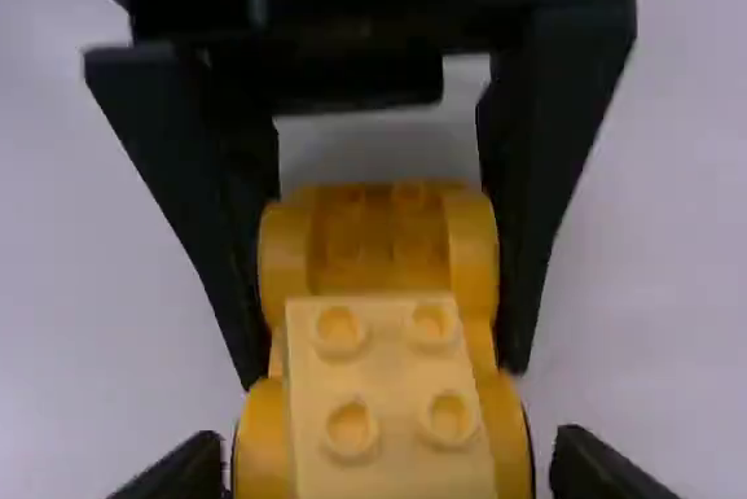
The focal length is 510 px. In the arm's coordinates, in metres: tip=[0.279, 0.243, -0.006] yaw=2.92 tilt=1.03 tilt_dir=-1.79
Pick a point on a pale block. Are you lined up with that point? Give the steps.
Pale block: pixel (392, 407)
Going straight down, the gripper lands at: (391, 456)
Offset right in the image ≈ 0.001 m
Offset up in the image ≈ 0.004 m
Image right, in the arm's axes = (cos(yaw), sin(yaw)) = (cos(2.92), sin(2.92)) = (-0.976, 0.220)
Image up, in the arm's axes = (-sin(yaw), cos(yaw)) = (-0.220, -0.976)
Move = offset right × image right + offset up × image up = 0.001 × (-0.976, 0.220) + 0.004 × (-0.220, -0.976) = (-0.002, -0.004) m
New position = tip + move = (0.279, 0.243) + (-0.002, -0.004) = (0.277, 0.239) m
Distance to move = √((-0.002)² + (-0.004)²) = 0.004 m
Lined up (within 0.02 m)? 0.004 < 0.02, so yes
